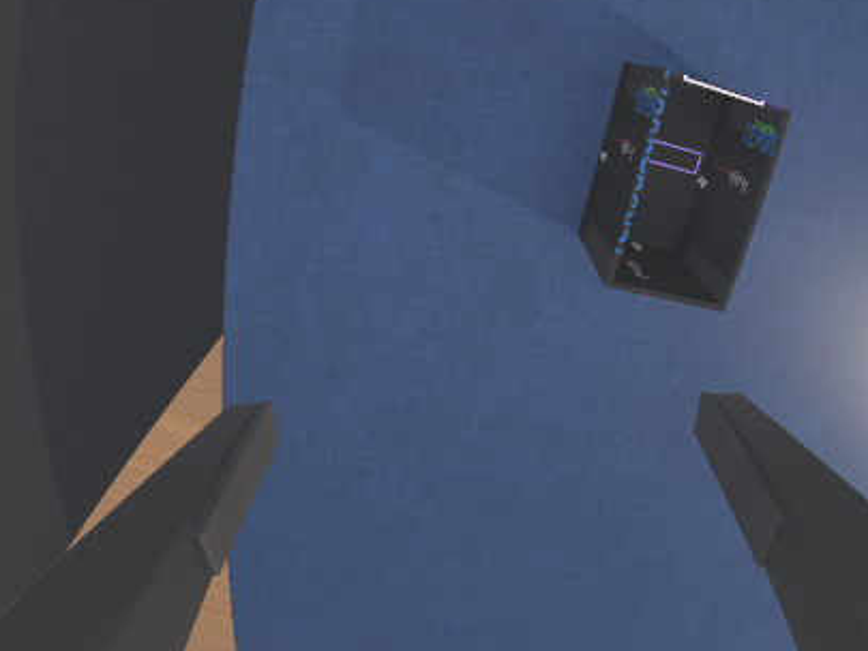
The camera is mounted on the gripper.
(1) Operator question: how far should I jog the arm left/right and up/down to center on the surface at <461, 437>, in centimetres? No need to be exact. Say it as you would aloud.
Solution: left one centimetre and down seventeen centimetres
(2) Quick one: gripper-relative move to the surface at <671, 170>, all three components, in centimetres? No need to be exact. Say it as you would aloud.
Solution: right ten centimetres, up zero centimetres and forward twenty-two centimetres
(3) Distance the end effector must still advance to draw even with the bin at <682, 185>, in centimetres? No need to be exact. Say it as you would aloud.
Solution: twenty-two centimetres
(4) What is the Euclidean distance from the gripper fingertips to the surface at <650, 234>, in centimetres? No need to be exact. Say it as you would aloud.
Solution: twenty-four centimetres
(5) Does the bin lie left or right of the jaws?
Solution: right
